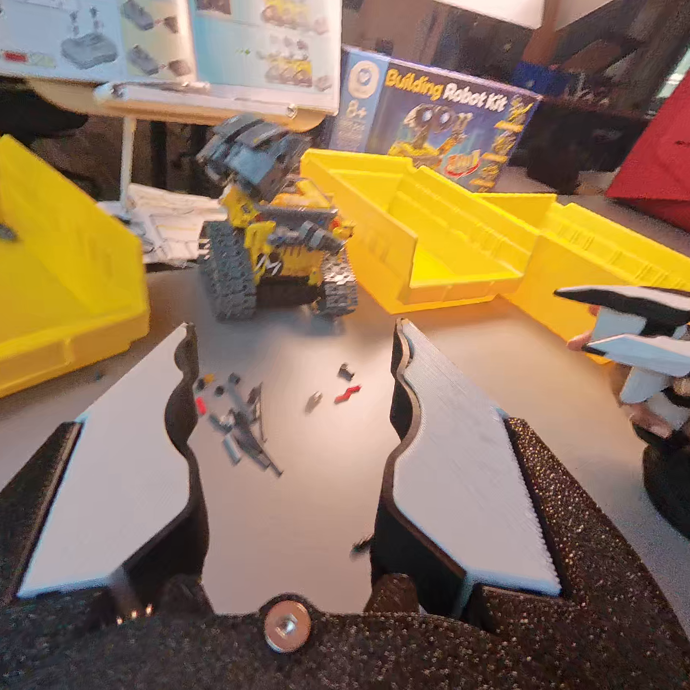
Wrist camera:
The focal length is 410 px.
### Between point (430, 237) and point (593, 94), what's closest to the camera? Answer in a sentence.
Of point (430, 237) and point (593, 94), the camera is closer to point (430, 237).

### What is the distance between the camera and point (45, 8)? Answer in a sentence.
In camera coordinates, point (45, 8) has a depth of 32.6 cm.

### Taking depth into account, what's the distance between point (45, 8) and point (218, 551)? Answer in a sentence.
The segment joining point (45, 8) and point (218, 551) has a length of 44.8 cm.

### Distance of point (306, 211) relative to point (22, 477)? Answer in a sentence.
The Euclidean distance from point (22, 477) to point (306, 211) measures 35.5 cm.

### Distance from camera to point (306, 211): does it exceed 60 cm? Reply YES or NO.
NO

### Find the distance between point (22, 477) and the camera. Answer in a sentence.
From where the picture was taken, point (22, 477) is about 6.9 cm away.

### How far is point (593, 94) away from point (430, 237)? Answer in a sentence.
The distance separating point (593, 94) and point (430, 237) is roughly 356.6 cm.

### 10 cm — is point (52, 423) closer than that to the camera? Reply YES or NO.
NO

